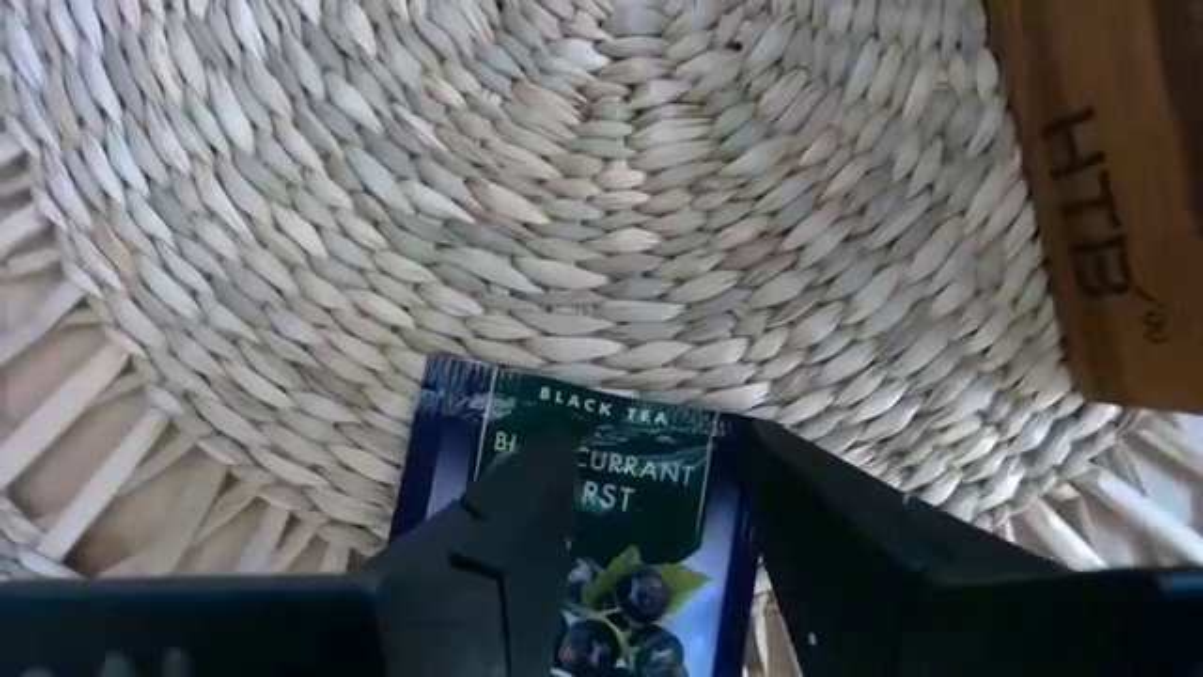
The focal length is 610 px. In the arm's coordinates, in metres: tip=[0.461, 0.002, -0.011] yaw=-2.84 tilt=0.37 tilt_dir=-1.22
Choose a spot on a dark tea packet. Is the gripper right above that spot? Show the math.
Dark tea packet: pixel (630, 478)
Going straight down, the gripper lands at: (674, 443)
Gap right in the image ≈ -0.008 m
Gap up in the image ≈ -0.004 m
Image right, in the arm's axes = (cos(yaw), sin(yaw)) = (cos(-2.84), sin(-2.84)) = (-0.955, -0.297)
Image up, in the arm's axes = (-sin(yaw), cos(yaw)) = (0.297, -0.955)
Move = gap right · image right + gap up · image up = -0.008 · (-0.955, -0.297) + (-0.004) · (0.297, -0.955) = (0.006, 0.006) m
New position = tip + move = (0.461, 0.002) + (0.006, 0.006) = (0.467, 0.008) m
Length of the move = √(0.006² + 0.006²) = 0.008 m
Lined up (within 0.02 m)? 0.008 < 0.02, so yes
